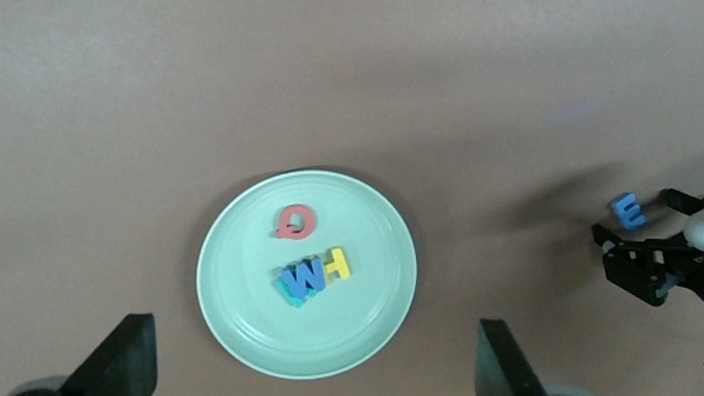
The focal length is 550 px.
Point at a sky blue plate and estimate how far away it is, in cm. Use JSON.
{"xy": [321, 339], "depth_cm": 52.6}
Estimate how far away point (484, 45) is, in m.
0.517
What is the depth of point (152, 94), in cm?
47.3
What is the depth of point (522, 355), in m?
0.128
